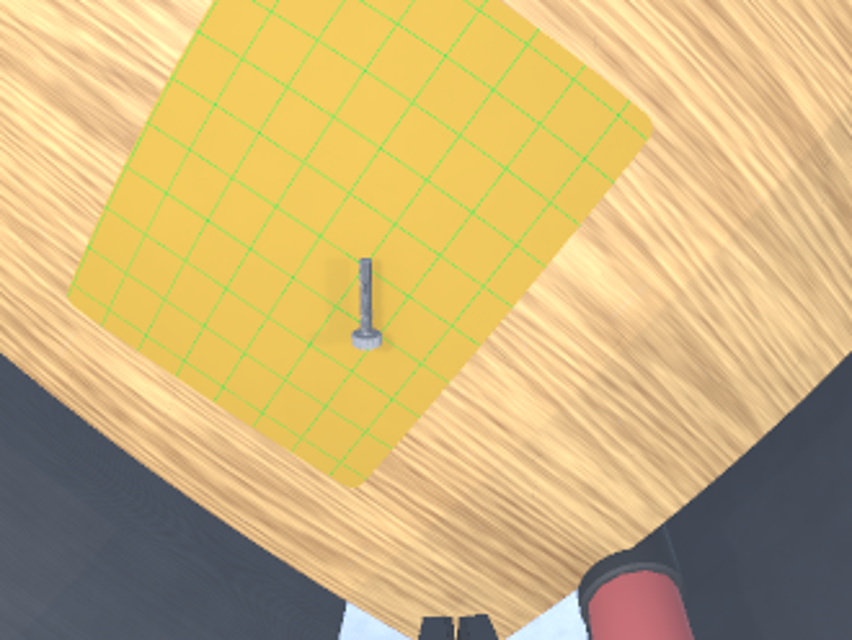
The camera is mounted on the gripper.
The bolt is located 31 cm from the end effector's fingertips.
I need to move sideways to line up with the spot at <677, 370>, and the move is 18 cm right.
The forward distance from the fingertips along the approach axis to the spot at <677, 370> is 30 cm.
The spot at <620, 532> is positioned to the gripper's right.
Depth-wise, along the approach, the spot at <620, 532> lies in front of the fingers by 31 cm.
